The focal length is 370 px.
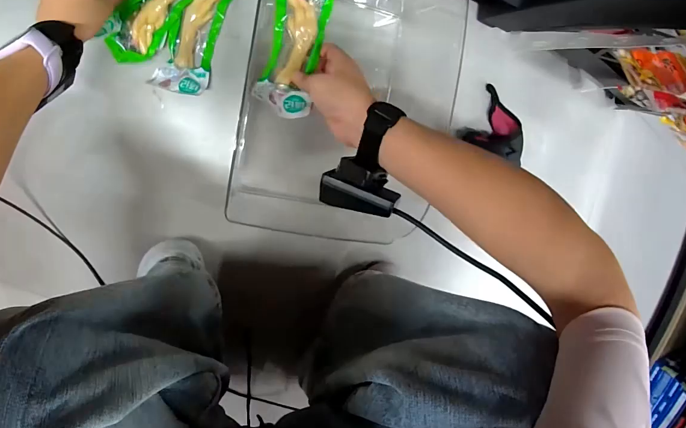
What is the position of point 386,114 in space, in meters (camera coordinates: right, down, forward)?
(0.040, -0.083, 0.309)

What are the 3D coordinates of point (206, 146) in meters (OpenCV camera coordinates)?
(-0.170, -0.086, 0.436)

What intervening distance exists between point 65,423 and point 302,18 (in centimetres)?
40.9

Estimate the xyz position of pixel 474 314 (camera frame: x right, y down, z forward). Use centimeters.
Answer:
(11.5, 8.3, 29.1)

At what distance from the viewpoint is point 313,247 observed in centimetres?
49.9

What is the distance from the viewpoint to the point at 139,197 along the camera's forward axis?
0.430 m

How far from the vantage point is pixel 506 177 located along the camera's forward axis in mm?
250

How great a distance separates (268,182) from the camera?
17.98 inches

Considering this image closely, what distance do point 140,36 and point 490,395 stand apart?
1.567 ft

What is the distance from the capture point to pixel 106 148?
397 mm

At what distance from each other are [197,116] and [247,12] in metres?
0.156

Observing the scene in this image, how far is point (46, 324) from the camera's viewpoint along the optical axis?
0.474 feet

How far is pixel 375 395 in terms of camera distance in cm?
23.7

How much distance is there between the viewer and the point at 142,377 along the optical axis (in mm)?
166

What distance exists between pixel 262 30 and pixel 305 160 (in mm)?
175

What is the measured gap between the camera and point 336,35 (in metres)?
0.438

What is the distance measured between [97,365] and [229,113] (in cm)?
34.8
